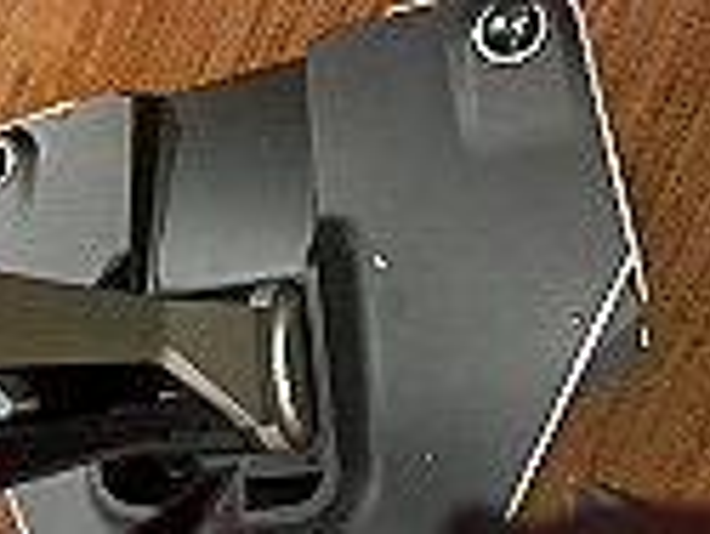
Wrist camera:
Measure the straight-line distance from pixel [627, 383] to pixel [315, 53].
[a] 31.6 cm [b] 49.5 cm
b
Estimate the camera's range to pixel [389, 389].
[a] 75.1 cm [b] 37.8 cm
b
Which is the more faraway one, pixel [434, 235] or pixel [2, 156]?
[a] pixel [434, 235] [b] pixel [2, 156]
b
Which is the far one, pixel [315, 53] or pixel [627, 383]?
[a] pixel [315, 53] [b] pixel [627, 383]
b
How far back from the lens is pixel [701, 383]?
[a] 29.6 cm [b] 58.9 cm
b
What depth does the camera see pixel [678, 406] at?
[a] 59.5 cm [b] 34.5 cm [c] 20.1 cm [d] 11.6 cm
a
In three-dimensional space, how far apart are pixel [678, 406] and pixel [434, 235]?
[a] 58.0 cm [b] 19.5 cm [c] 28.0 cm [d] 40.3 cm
d
